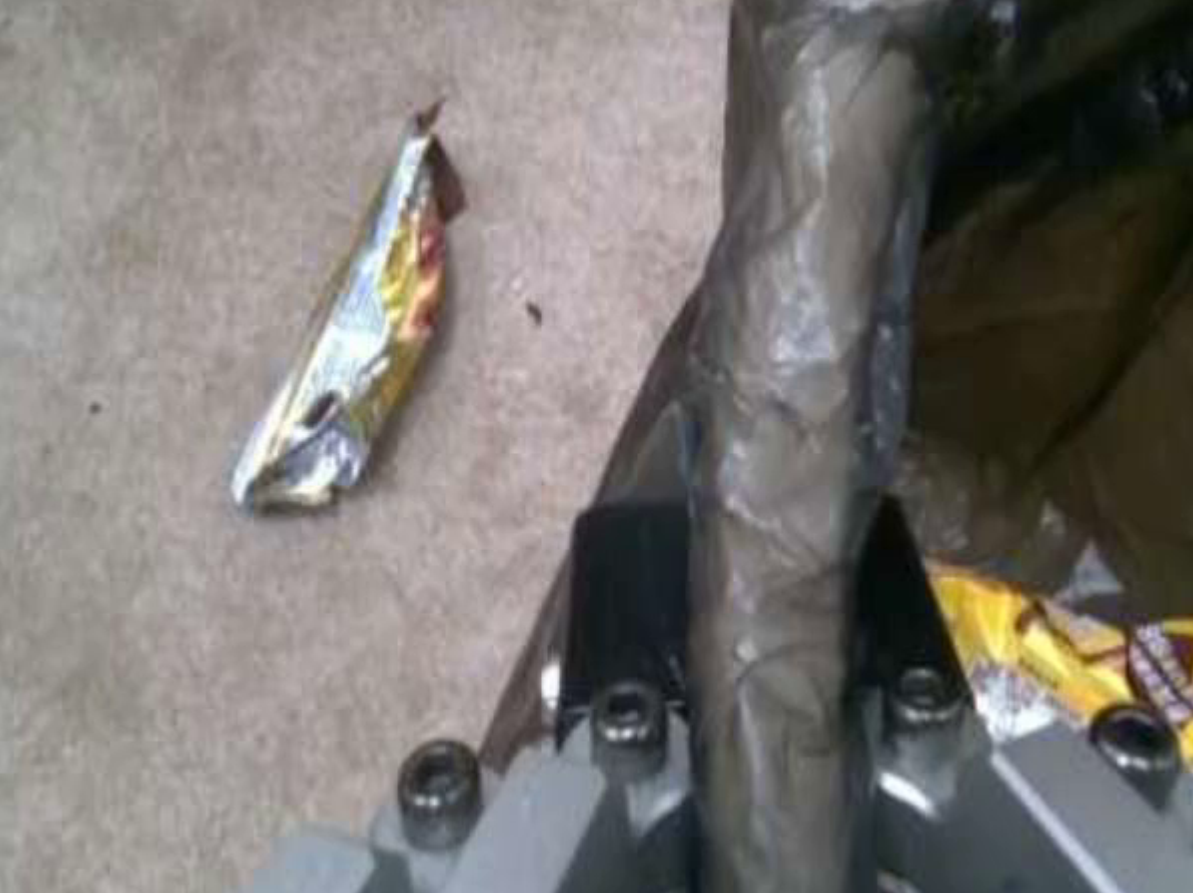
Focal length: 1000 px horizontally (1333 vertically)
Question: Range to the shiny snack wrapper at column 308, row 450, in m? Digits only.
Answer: 0.458

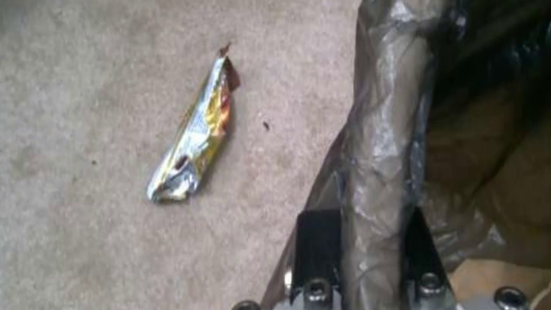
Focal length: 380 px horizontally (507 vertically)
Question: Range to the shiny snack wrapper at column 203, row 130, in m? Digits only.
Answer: 0.472

